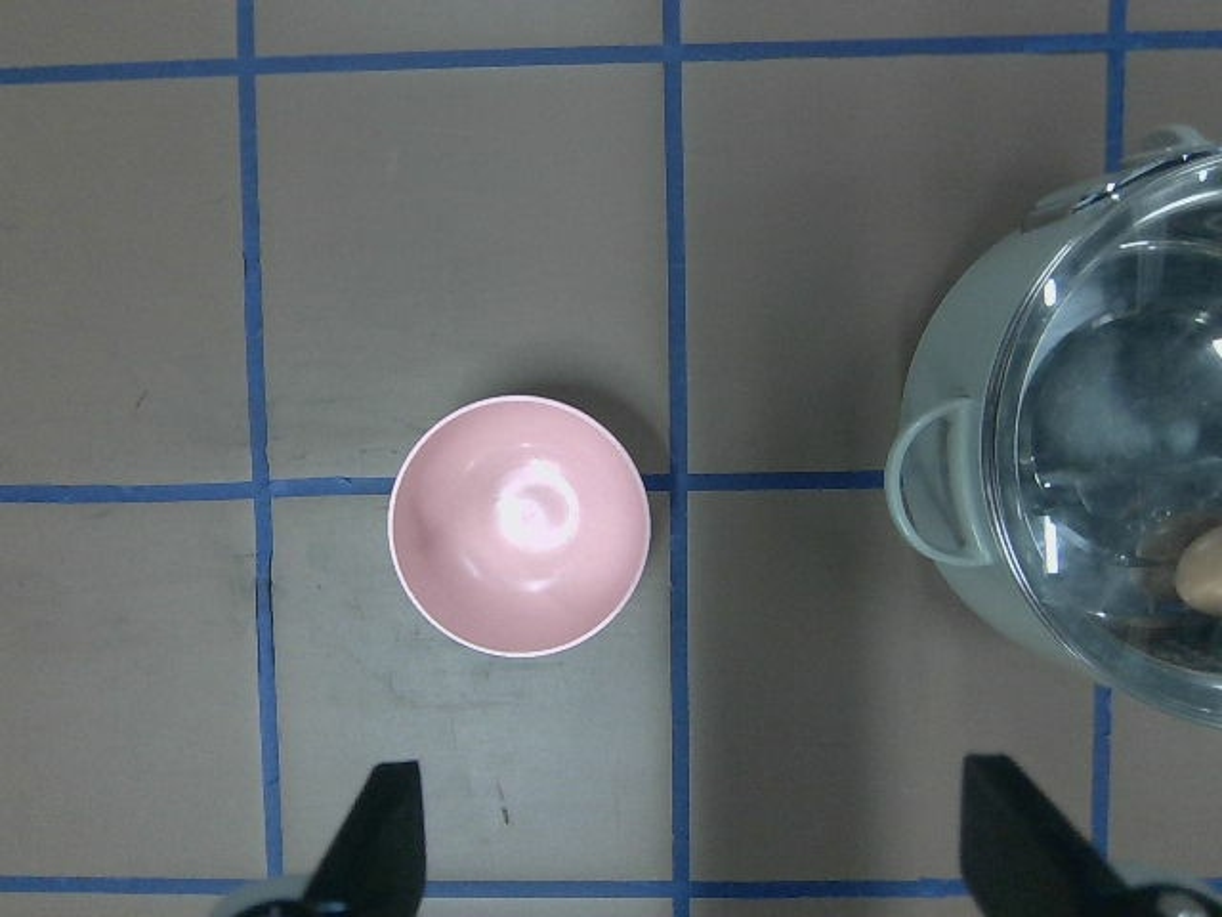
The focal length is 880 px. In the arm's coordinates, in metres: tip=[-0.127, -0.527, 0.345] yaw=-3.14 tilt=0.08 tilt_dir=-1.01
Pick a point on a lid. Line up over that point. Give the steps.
Lid: at (1104, 390)
Going straight down, the gripper lands at: (663, 536)
Gap right in the image ≈ 0.223 m
Gap up in the image ≈ 0.081 m
Image right, in the arm's axes = (cos(yaw), sin(yaw)) = (cos(-3.14), sin(-3.14)) = (-1.000, -0.002)
Image up, in the arm's axes = (-sin(yaw), cos(yaw)) = (0.002, -1.000)
Move = gap right × image right + gap up × image up = 0.223 × (-1.000, -0.002) + 0.081 × (0.002, -1.000) = (-0.223, -0.081) m
Target = tip + move = (-0.127, -0.527) + (-0.223, -0.081) = (-0.350, -0.608) m
Distance to move = √((-0.223)² + (-0.081)²) = 0.237 m
Lined up already (within 0.02 m)? 0.237 ≥ 0.02, so no
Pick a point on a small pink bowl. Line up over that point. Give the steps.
Small pink bowl: at (520, 507)
Going straight down, the gripper lands at: (663, 536)
Gap right in the image ≈ -0.080 m
Gap up in the image ≈ 0.018 m
Image right, in the arm's axes = (cos(yaw), sin(yaw)) = (cos(-3.14), sin(-3.14)) = (-1.000, -0.002)
Image up, in the arm's axes = (-sin(yaw), cos(yaw)) = (0.002, -1.000)
Move = gap right × image right + gap up × image up = -0.080 × (-1.000, -0.002) + 0.018 × (0.002, -1.000) = (0.080, -0.018) m
Target = tip + move = (-0.127, -0.527) + (0.080, -0.018) = (-0.047, -0.545) m
Distance to move = √(0.080² + (-0.018)²) = 0.082 m
Lined up already (within 0.02 m)? 0.082 ≥ 0.02, so no
